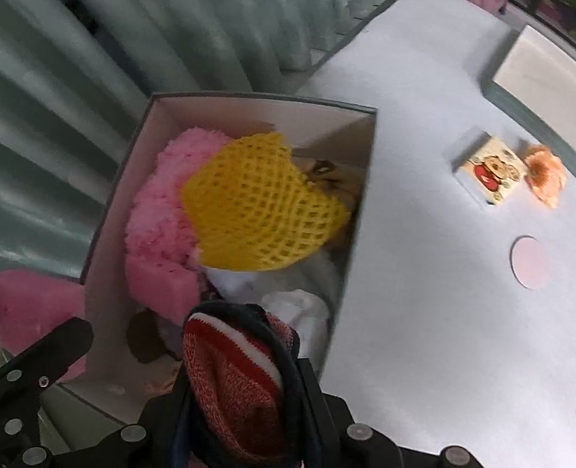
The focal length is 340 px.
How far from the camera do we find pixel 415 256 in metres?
0.30

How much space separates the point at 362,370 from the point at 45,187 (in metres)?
0.71

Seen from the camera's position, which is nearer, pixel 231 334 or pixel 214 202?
pixel 231 334

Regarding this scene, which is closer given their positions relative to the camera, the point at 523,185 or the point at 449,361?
the point at 449,361

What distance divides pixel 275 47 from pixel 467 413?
1.00 metres

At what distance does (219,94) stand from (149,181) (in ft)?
0.32

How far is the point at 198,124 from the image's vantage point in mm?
314

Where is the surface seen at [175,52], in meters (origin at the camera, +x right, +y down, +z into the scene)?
(-0.254, -0.459, 0.705)

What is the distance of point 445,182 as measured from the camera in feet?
1.04

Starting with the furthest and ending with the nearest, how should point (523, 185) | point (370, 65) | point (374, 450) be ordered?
point (370, 65) > point (523, 185) > point (374, 450)

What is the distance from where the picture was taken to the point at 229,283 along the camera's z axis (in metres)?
0.27

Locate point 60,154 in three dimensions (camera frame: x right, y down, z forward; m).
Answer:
(-0.464, -0.187, 0.574)

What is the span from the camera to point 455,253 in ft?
0.96

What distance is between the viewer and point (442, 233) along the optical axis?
301 mm

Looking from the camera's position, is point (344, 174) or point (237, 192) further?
point (344, 174)

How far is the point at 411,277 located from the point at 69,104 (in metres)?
0.64

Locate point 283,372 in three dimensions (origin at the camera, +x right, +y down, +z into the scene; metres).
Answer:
(-0.001, 0.041, 0.094)

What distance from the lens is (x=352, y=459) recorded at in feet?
0.22

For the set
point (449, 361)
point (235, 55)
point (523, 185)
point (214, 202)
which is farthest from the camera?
point (235, 55)

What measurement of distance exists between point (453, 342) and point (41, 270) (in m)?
0.91

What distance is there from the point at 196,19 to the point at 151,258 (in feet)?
2.08

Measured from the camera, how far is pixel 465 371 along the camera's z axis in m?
0.26

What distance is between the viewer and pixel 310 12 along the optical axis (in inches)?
35.35
